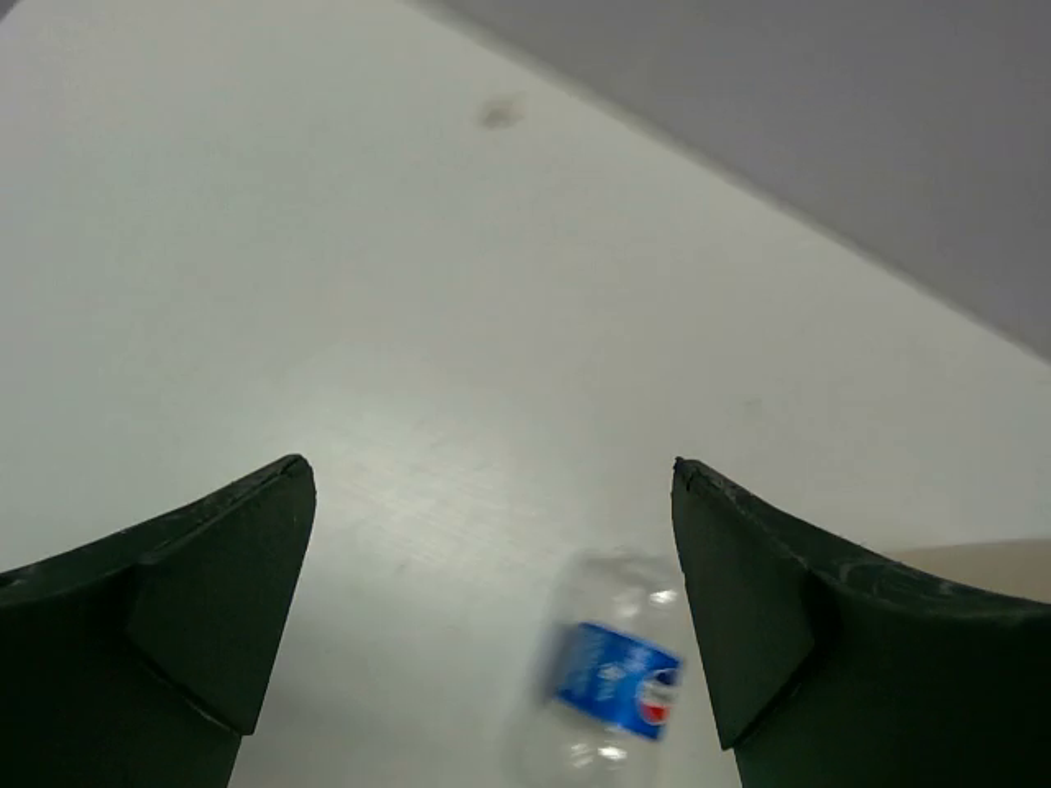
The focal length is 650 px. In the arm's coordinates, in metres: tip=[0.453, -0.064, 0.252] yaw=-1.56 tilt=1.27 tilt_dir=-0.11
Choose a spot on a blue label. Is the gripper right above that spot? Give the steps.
Blue label: pixel (618, 680)
Going straight down, the gripper lands at: (362, 568)
Gap right in the image ≈ 0.118 m
Gap up in the image ≈ -0.054 m
Image right, in the arm's axes = (cos(yaw), sin(yaw)) = (cos(-1.56), sin(-1.56)) = (0.011, -1.000)
Image up, in the arm's axes = (-sin(yaw), cos(yaw)) = (1.000, 0.011)
Move = gap right · image right + gap up · image up = 0.118 · (0.011, -1.000) + (-0.054) · (1.000, 0.011) = (-0.053, -0.119) m
Target = tip + move = (0.453, -0.064) + (-0.053, -0.119) = (0.400, -0.183) m
Length of the move = √((-0.053)² + (-0.119)²) = 0.130 m
Lined up (within 0.02 m)? 0.130 ≥ 0.02, so no
